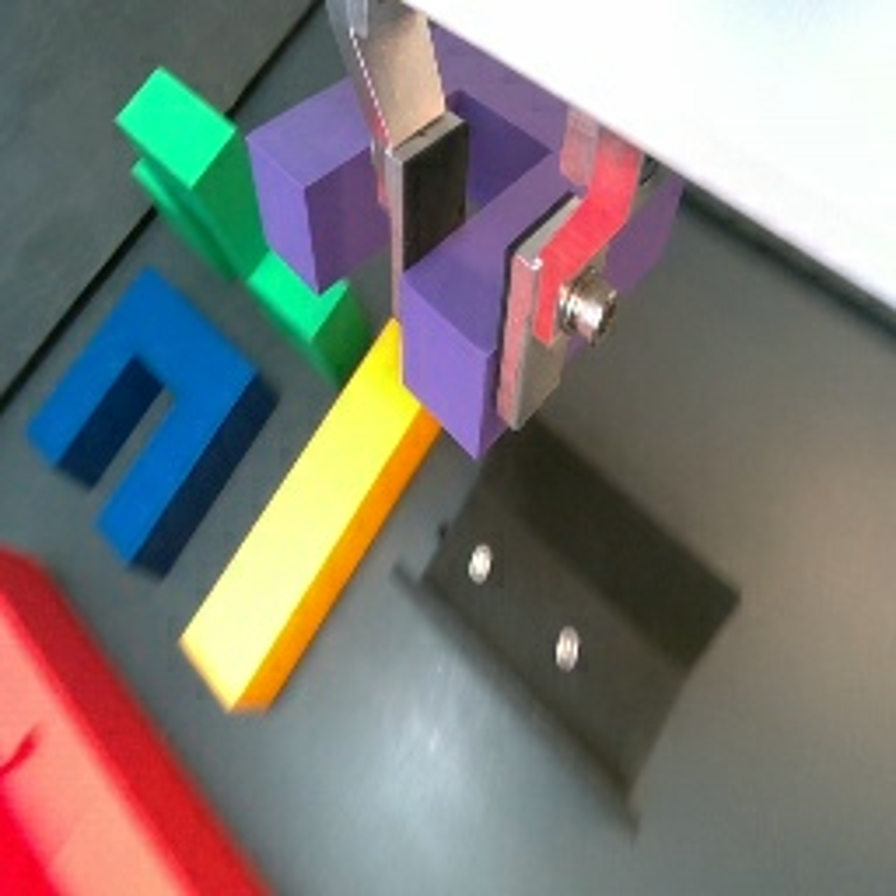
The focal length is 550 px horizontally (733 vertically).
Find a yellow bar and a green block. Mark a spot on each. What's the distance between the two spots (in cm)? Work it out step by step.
Yellow bar: pixel (323, 537), depth ≈ 25.8 cm
Green block: pixel (218, 180), depth ≈ 25.5 cm
Offset across the image ≈ 13.5 cm
Depth offset = 25.8 − 25.5 = 0.3 cm
Total distance = √(offset across the image² + depth offset²) = √(13.5² + 0.3²) = 13.5 cm
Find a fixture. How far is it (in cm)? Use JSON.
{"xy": [589, 635], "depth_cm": 25.8}
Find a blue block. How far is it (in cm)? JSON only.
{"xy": [145, 411], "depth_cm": 33.6}
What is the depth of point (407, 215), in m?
0.144
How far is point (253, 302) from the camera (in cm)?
34.7
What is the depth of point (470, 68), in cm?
20.5
